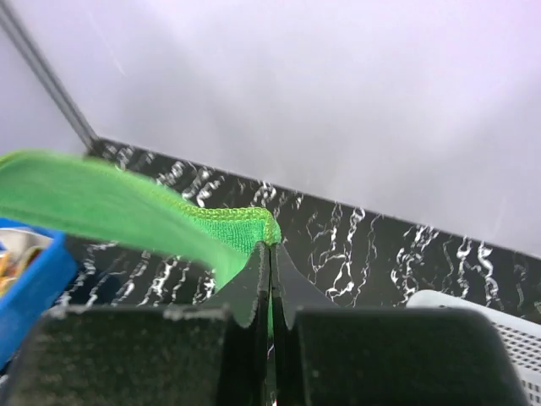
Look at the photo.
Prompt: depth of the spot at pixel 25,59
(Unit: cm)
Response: It's about 71.2 cm away.

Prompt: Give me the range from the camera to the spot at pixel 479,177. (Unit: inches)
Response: Roughly 21.7 in.

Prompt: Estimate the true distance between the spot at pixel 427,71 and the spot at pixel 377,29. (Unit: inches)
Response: approx 3.6 in

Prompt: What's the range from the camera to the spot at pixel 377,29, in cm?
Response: That's 42.9 cm.

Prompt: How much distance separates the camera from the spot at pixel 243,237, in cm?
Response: Maybe 16.3 cm.

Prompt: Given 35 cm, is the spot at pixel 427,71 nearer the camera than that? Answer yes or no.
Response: no

